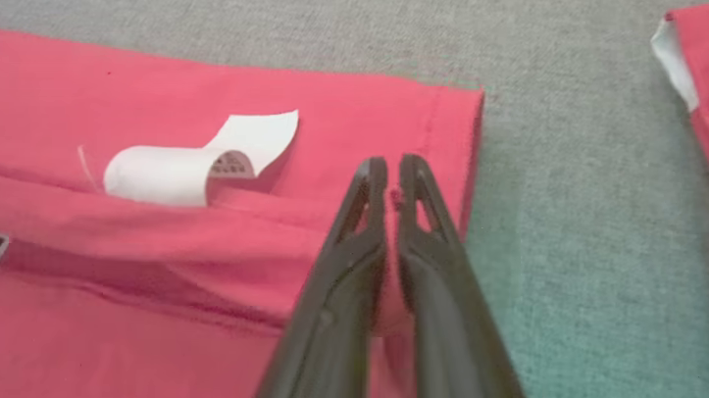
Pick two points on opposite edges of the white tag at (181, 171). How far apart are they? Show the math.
Real size ≈ 5.3 cm
Opposite edges: (111, 194), (293, 137)
Size in pixels = √((293 - 111)² + (194 - 137)²) = 191 px
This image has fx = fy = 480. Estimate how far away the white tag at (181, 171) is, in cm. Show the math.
Distance = focal length × real size / size in pixels = 480 × 5.3 / 191 = 13.3 cm
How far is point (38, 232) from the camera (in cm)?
13.9
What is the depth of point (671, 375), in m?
0.123
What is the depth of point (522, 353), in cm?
12.9
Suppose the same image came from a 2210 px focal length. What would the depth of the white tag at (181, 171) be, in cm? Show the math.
Distance = focal length × real size / size in pixels = 2210 × 5.3 / 191 = 61.3 cm
